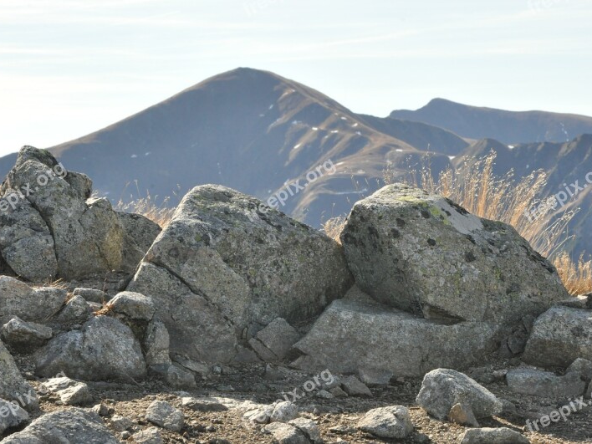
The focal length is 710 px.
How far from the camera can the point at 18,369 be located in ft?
22.6

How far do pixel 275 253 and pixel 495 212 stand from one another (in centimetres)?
513

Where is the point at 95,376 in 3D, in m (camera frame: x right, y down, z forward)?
(-1.98, 1.53, 7.11)

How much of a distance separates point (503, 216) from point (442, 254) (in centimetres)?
473

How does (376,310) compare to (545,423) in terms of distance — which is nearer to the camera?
(545,423)

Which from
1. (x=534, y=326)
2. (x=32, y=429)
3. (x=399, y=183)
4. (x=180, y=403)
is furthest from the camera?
(x=399, y=183)

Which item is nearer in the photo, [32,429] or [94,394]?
[32,429]

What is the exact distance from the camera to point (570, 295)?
9700 millimetres

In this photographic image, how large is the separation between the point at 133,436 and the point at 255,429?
1054 millimetres

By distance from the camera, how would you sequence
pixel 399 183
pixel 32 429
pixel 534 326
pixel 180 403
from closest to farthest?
pixel 32 429 < pixel 180 403 < pixel 534 326 < pixel 399 183

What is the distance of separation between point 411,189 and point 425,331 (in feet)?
7.80

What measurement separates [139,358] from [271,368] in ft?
5.10

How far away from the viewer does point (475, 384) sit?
7.04 metres

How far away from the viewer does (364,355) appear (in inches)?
332

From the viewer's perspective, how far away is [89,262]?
988cm

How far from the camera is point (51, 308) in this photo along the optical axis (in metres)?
7.77

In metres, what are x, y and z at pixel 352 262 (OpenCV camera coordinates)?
(0.76, 0.54, 9.64)

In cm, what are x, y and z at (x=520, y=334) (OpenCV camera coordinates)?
(284, 142, 895)

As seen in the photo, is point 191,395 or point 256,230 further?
point 256,230

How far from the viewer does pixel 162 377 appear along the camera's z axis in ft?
24.3

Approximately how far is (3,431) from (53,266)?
176 inches

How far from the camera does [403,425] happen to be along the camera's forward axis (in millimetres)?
6225

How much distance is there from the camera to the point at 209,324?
333 inches
